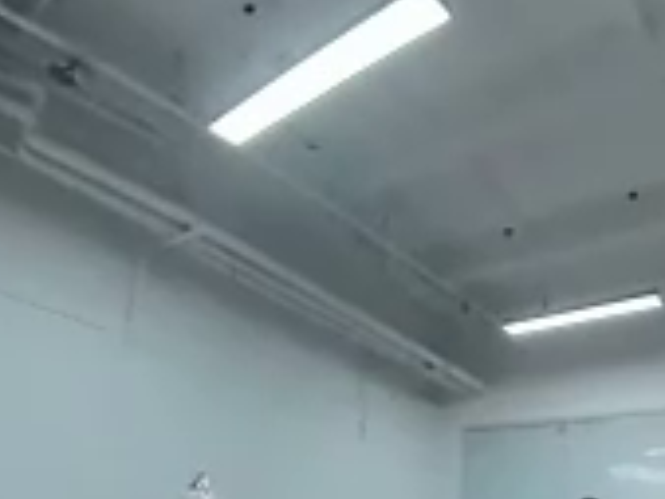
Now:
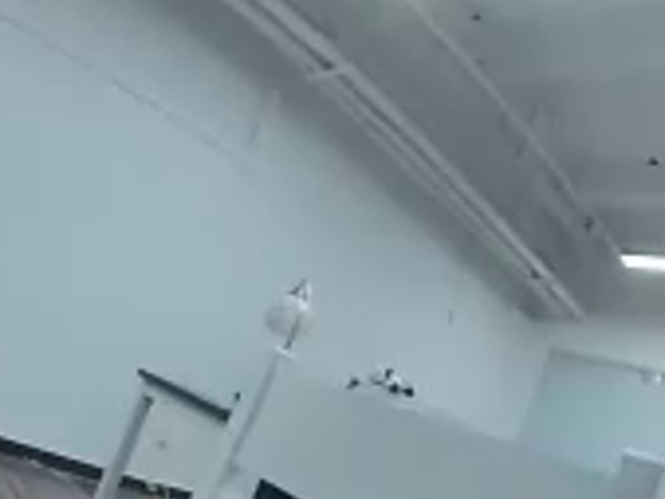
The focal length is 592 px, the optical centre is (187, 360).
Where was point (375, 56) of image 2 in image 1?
[228, 209]
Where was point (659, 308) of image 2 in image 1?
[553, 361]
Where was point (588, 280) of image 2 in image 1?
[480, 356]
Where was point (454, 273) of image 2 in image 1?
[353, 387]
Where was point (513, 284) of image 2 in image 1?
[413, 380]
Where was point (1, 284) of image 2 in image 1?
out of view
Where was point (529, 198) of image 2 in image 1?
[404, 297]
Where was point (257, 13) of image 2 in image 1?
[107, 195]
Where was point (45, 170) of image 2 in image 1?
out of view
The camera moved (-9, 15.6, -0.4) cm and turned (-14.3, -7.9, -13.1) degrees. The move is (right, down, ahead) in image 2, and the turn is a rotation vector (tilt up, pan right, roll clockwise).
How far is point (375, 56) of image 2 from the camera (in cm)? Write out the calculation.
Match in image 1: (228, 209)
Lens distortion: too large to triangulate
Estimated depth ≈ 380.7 cm
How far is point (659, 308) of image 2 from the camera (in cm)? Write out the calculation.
Match in image 1: (553, 361)
Lens distortion: too large to triangulate
Estimated depth ≈ 471.6 cm
